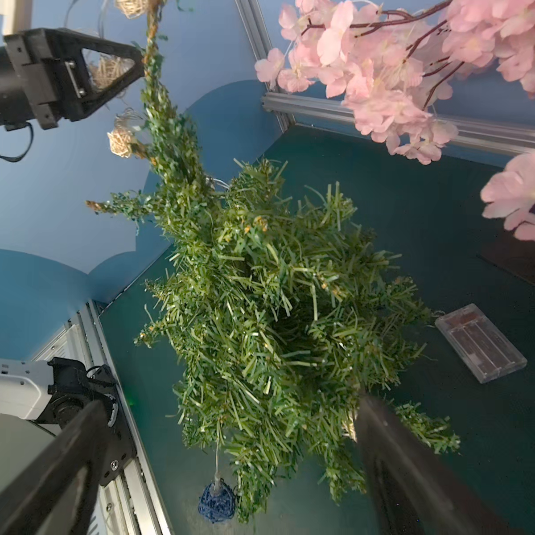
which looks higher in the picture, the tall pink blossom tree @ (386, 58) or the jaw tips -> the tall pink blossom tree @ (386, 58)
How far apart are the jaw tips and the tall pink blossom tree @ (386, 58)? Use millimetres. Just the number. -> 286
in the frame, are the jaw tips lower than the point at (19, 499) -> no
